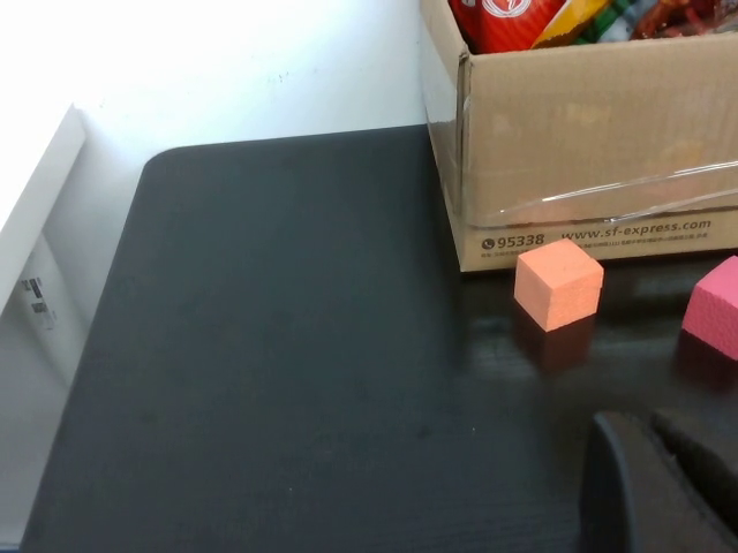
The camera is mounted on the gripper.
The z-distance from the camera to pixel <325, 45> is 56cm.
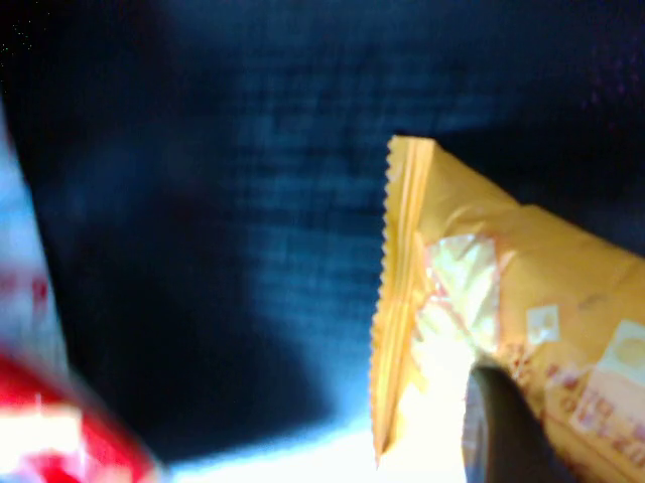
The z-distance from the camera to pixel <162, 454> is 18cm.
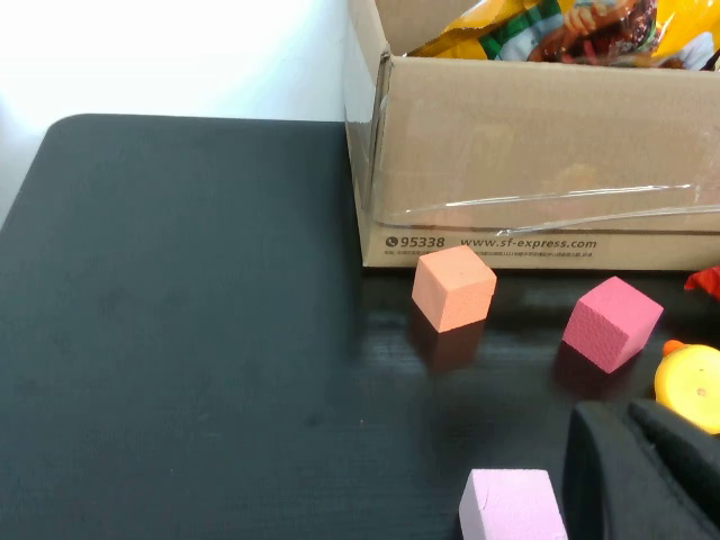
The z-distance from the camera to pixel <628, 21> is 35cm.
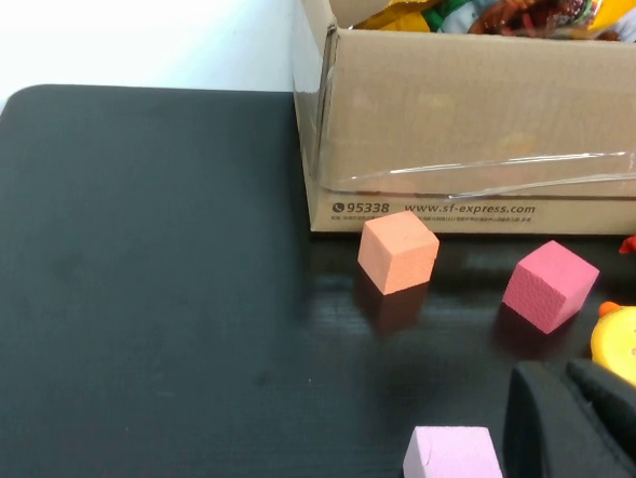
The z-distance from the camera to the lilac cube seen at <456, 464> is 29cm.
